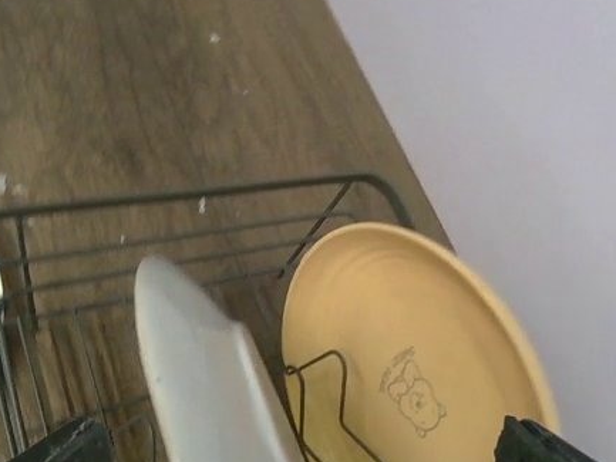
How far into the scene is point x=379, y=445, counting from the camera?
=> Approximately 322 mm.
Determine the distance from point x=83, y=243 to point x=379, y=445.
=> Approximately 230 mm.
whats closer to the camera point x=603, y=6 or point x=359, y=258
=> Point x=359, y=258.
What's the camera depth reading for point x=96, y=43?
=> Approximately 452 mm.
How far does point x=242, y=81 lie from the point of view of this shot?
=> Approximately 509 mm.
What's the depth of point x=399, y=252 in this frame?
=> Approximately 288 mm.
Is point x=83, y=243 more distant from the camera than 700 mm? Return a boolean.
=> False
